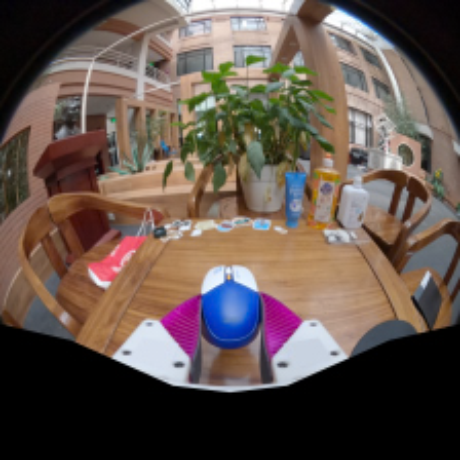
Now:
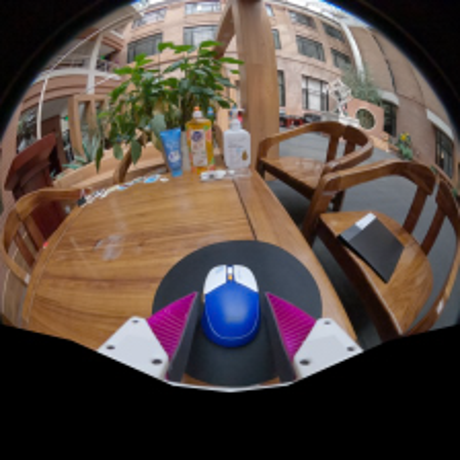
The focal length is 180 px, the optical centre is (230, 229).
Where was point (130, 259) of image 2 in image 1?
hidden
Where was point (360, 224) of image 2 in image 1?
[423, 284]
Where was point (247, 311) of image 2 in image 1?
moved
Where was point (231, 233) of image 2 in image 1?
[381, 313]
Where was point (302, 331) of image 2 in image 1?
on the gripper
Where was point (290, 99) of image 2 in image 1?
hidden
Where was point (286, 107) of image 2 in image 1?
hidden
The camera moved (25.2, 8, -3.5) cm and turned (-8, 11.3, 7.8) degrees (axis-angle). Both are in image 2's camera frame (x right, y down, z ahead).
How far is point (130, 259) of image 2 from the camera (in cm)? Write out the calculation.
Match in image 1: hidden, so can't triangulate
Depth ≈ 27.2 cm
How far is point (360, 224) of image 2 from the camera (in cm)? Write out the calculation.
Match in image 1: (423, 284)
Lens distortion: too large to triangulate
Depth ≈ 53.5 cm
